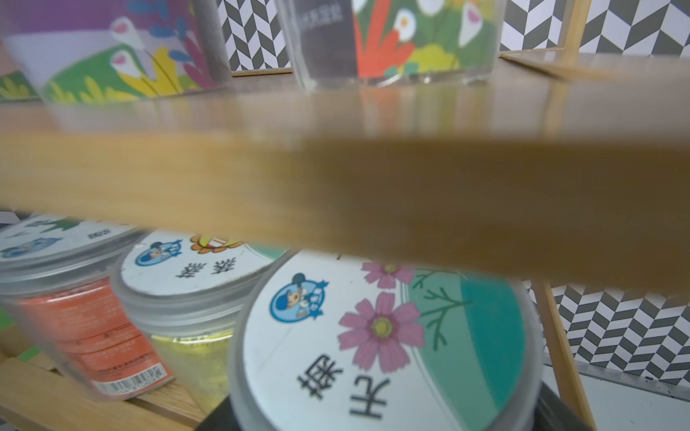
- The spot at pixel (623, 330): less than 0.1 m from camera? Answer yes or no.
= no
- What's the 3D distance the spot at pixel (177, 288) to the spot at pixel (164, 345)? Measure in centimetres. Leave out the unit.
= 2.3
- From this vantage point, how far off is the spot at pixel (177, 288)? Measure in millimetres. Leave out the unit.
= 101
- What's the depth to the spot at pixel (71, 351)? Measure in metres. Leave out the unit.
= 0.143
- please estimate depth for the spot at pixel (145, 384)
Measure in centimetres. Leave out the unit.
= 15.9
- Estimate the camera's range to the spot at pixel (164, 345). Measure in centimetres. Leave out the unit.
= 10.6
